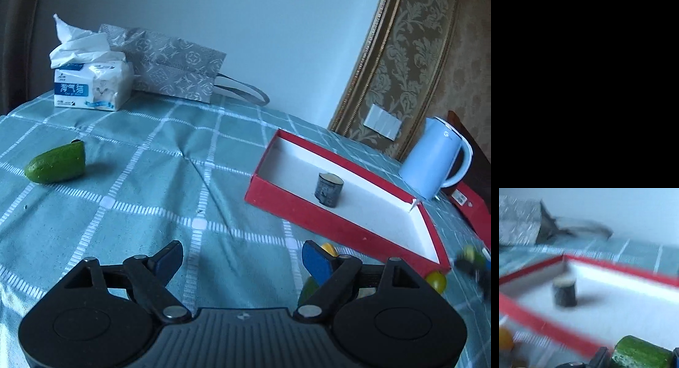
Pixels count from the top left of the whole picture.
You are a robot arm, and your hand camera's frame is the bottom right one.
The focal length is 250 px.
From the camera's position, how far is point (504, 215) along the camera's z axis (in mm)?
641

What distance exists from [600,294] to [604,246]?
0.283 m

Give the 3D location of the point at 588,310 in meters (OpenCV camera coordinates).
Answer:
(-0.001, 0.045, 0.350)

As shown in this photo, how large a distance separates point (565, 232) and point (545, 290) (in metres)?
0.392

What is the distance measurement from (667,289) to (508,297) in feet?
0.811

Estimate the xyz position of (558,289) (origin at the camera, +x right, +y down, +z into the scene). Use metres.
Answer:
(-0.042, 0.016, 0.345)

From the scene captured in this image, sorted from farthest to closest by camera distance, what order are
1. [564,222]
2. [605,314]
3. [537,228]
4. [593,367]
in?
[564,222]
[537,228]
[605,314]
[593,367]

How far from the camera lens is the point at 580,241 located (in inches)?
27.21

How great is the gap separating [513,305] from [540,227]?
37.2 cm

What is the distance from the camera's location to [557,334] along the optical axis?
0.886ft

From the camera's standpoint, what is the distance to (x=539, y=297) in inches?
15.24

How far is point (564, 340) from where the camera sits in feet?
0.870

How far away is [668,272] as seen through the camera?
1.618ft

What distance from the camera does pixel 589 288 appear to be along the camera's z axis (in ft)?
1.362

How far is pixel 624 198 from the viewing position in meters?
0.802

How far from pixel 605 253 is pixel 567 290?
27.1 cm

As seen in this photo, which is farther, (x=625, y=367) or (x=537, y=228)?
(x=537, y=228)

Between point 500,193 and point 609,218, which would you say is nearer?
point 609,218

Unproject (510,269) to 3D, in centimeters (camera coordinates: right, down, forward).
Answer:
(-16.4, -1.8, 50.5)

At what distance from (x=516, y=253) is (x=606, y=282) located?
273 mm

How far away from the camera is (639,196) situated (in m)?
0.784

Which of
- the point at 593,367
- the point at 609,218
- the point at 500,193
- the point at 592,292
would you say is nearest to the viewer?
the point at 593,367

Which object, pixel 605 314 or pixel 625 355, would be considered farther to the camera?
pixel 605 314
